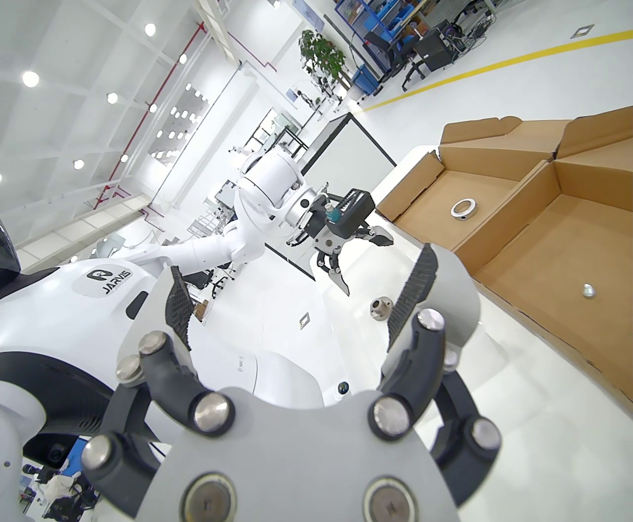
Operator: How far does point <470, 38> lie from the point of view of this shot, in feet? Format: JSON
Robot: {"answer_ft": 8.9}
Operator: What's the camera depth reading for point <359, 188>, in feet? Format: JSON
Robot: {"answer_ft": 3.8}
Operator: How far does the camera sit from point <254, 108>, in feet? Format: JSON
Robot: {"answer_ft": 17.8}
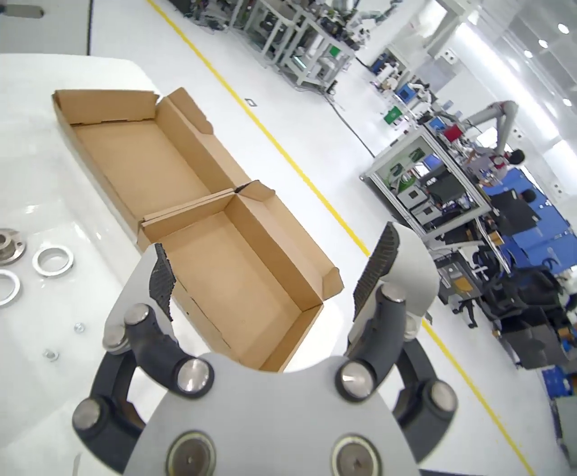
Operator: How far does point <249, 268> lie from the point of view of this shot, in feet? Format: JSON
Robot: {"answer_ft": 1.6}
Operator: What's the camera depth reading for point <200, 83>, in feet? Format: JSON
Robot: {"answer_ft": 6.7}
Operator: How far does the camera sit from point <230, 103>, in feet? Format: JSON
Robot: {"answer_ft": 7.0}
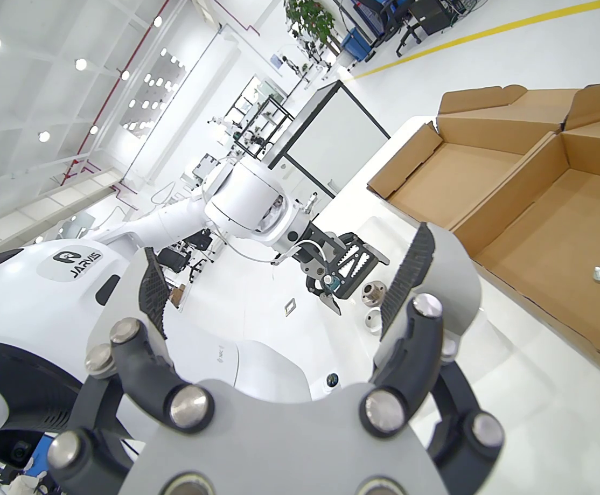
Operator: How far does point <288, 187> lie from the point of view of this shot, in feet? Format: JSON
Robot: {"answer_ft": 3.7}
Operator: What's the camera depth reading for point <212, 71>, in feet? Format: JSON
Robot: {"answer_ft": 16.8}
Operator: How far does the camera sit from point <319, 134>, in feet? Format: JSON
Robot: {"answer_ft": 3.5}
